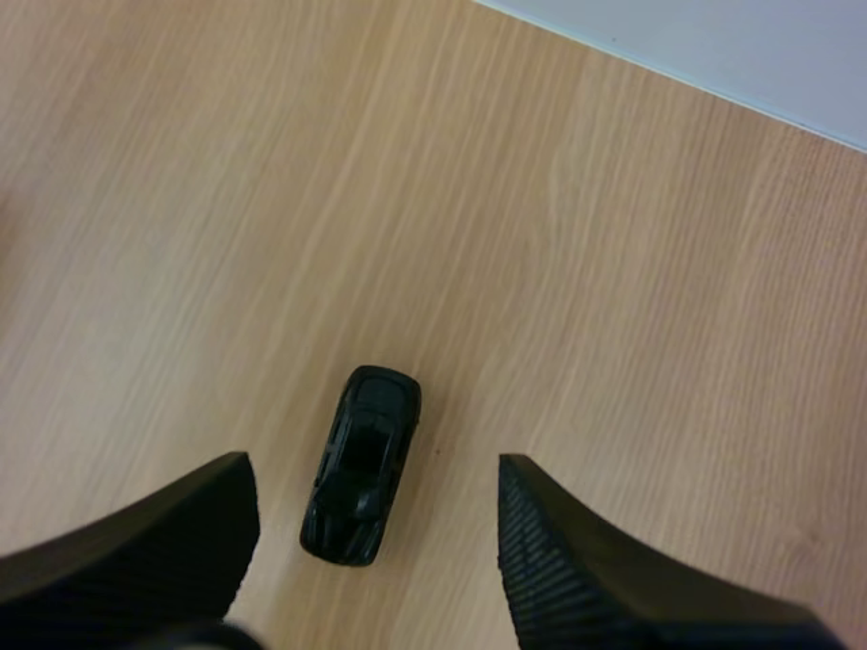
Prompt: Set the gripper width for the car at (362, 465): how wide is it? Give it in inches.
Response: 1.1 inches

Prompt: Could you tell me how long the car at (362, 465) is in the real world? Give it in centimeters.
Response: 6.7 centimeters

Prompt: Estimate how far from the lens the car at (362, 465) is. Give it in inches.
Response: 6.9 inches

